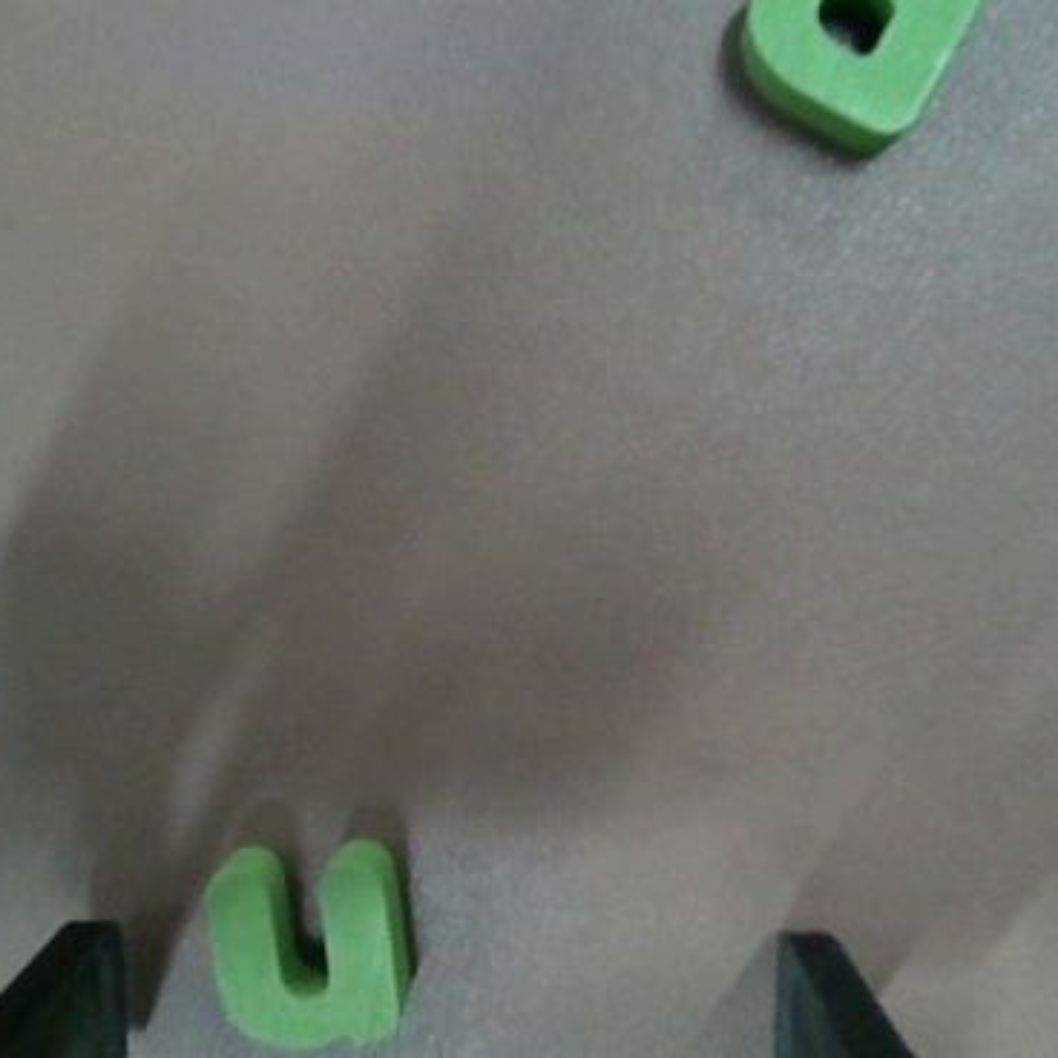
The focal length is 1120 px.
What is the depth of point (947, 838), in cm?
13.9
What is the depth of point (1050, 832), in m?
0.138
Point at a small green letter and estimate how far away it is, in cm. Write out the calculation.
Pixel: (288, 1004)
Edges: (212, 955), (404, 936)
Size in the image = √((404 − 212)² + (955 − 936)²) = 193 px
Real size ≈ 2.4 cm
Distance = focal length × real size ÷ size in the image = 1120 × 2.4 ÷ 193 = 13.9 cm
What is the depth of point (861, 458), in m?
0.133
